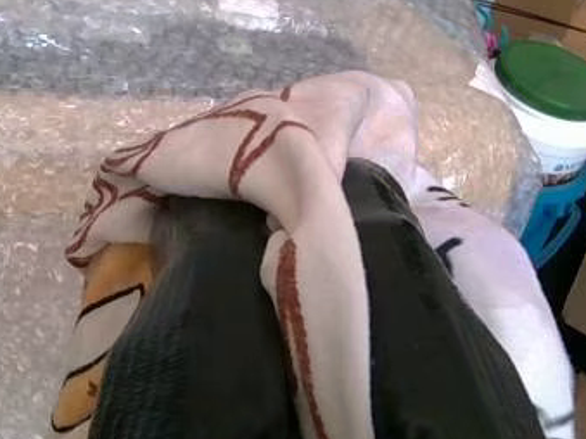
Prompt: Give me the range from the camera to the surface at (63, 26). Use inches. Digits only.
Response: 13.5

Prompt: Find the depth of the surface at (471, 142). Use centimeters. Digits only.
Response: 40.2

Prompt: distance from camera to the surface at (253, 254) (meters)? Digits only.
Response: 0.068

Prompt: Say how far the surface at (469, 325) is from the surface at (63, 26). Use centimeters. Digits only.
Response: 32.7

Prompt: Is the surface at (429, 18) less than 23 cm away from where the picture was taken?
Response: no

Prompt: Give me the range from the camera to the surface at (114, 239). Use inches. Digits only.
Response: 3.9

